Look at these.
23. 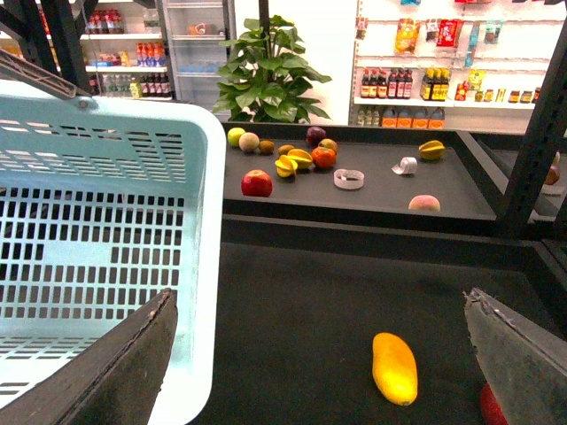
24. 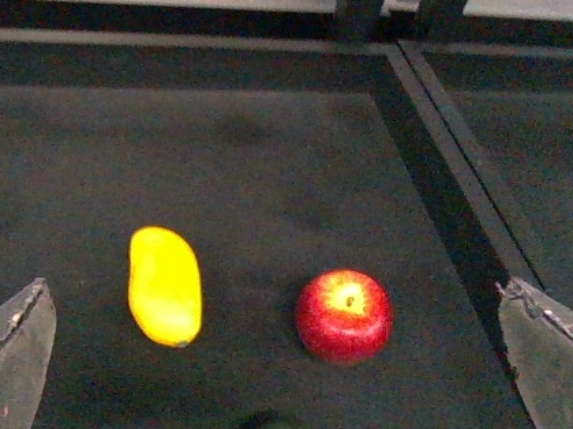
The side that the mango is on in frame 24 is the left.
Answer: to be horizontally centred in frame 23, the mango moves left.
